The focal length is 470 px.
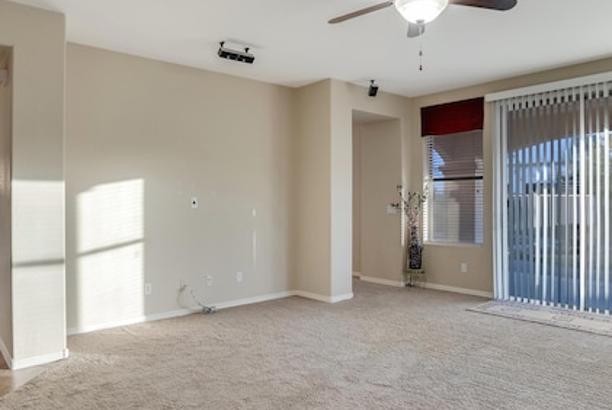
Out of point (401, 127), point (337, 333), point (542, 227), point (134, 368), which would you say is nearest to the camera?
point (134, 368)

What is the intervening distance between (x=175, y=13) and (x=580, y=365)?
4209mm

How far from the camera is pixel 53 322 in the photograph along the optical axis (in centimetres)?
366

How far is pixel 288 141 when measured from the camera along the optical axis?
6198 mm

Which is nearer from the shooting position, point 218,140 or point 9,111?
point 9,111

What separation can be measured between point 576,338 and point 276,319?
2.86 meters

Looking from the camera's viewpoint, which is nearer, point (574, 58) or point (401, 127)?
point (574, 58)

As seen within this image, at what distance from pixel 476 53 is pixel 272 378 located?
3.77 metres

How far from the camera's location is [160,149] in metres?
5.02

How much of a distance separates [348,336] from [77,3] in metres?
3.59

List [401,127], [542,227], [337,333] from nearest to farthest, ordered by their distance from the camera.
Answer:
[337,333]
[542,227]
[401,127]

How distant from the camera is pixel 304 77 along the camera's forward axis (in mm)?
5801

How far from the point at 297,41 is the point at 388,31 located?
865mm

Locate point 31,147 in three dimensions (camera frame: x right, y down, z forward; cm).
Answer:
(-210, -44, 355)

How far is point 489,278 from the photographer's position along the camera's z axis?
20.0ft

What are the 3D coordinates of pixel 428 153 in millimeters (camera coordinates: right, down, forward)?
(1789, -758, 6859)

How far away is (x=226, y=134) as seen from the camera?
219 inches

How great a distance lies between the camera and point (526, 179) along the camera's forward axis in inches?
222

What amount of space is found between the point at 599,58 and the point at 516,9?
2.01 metres

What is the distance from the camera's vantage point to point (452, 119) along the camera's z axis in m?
6.45

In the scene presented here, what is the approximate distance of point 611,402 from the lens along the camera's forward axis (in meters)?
2.95

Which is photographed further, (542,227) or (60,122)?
(542,227)

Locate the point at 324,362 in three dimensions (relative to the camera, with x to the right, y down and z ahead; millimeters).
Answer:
(147, 1227, 3654)
